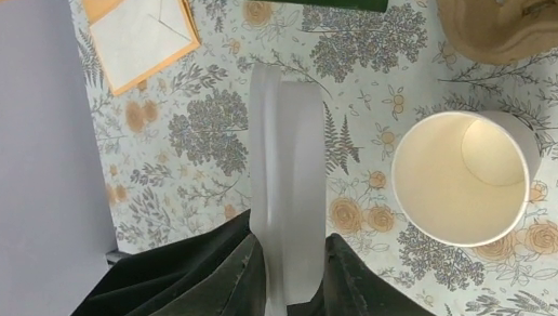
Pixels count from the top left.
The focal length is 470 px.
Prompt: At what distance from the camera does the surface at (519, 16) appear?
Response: Depth: 339 mm.

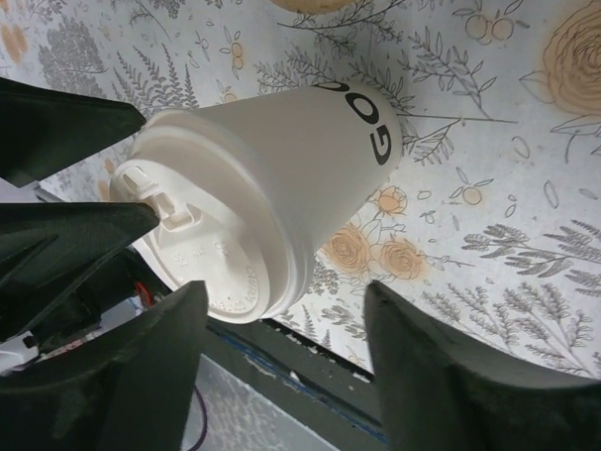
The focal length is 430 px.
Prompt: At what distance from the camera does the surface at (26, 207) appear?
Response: Depth: 141 mm.

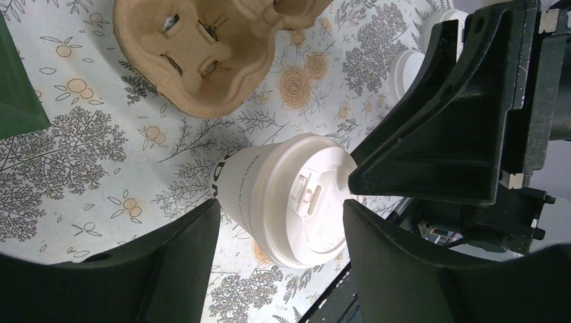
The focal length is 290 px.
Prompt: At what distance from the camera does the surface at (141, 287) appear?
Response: Depth: 67 mm.

